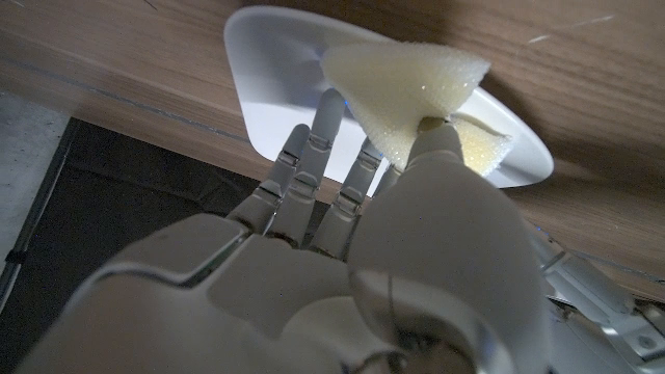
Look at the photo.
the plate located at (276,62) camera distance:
5.4 inches
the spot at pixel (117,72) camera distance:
8.9 inches
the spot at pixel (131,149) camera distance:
24.0 inches
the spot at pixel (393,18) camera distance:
3.9 inches
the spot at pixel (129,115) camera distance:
13.6 inches
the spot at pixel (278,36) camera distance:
4.7 inches
